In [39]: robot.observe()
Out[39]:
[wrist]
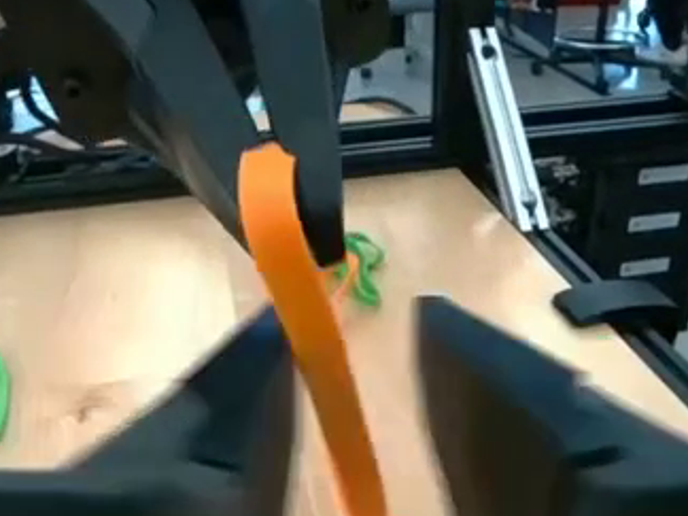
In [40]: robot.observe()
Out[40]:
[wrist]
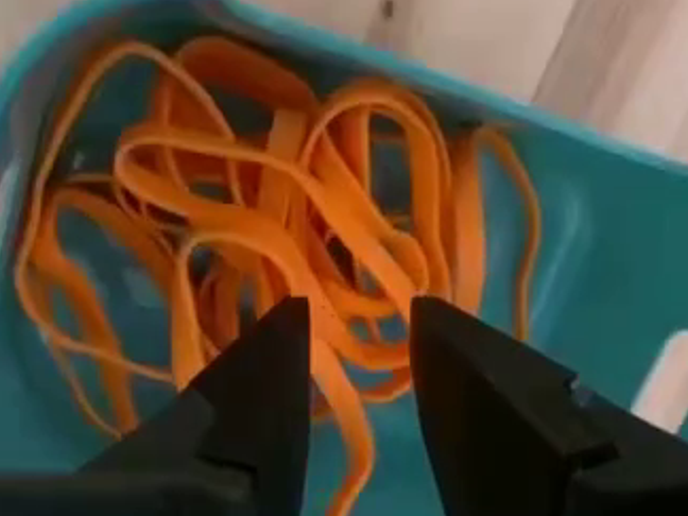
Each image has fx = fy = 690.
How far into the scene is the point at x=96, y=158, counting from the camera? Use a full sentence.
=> The estimated depth of the point at x=96, y=158 from the camera is 0.141 metres.
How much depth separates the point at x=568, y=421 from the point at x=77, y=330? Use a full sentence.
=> The front-to-back separation from the point at x=568, y=421 back to the point at x=77, y=330 is 0.082 metres.
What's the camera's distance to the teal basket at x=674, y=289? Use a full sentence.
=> The estimated depth of the teal basket at x=674, y=289 from the camera is 0.182 metres.
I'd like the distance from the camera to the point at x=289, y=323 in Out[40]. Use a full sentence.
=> The point at x=289, y=323 in Out[40] lies at roughly 0.094 metres from the camera.
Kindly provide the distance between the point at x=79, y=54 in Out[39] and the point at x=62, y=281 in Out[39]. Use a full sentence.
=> The point at x=62, y=281 in Out[39] lies at a distance from the point at x=79, y=54 in Out[39] of about 0.304 metres.
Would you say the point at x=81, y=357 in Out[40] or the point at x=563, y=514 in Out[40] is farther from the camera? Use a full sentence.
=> Given the point at x=81, y=357 in Out[40] and the point at x=563, y=514 in Out[40], the farther one from the lens is the point at x=81, y=357 in Out[40].
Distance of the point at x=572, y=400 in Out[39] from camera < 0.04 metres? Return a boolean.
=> false
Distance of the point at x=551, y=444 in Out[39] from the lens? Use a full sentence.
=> In camera coordinates, the point at x=551, y=444 in Out[39] has a depth of 0.065 metres.
